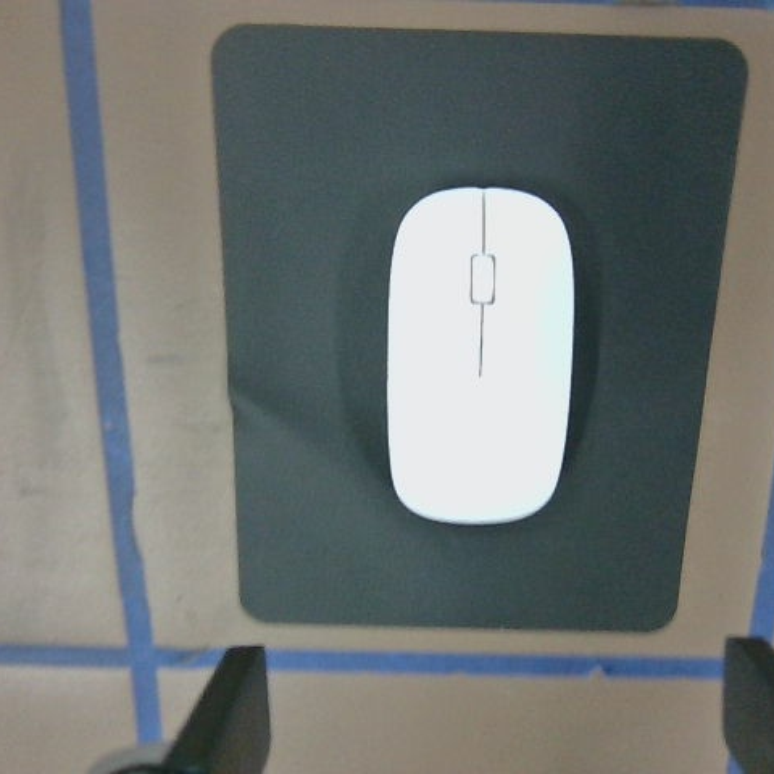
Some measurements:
Along the gripper's forward direction, how far do the fingertips have left to the mouse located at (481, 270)? Use a full sentence.
=> Along the tool axis, the mouse sits beyond the tool tip by 0.077 meters.
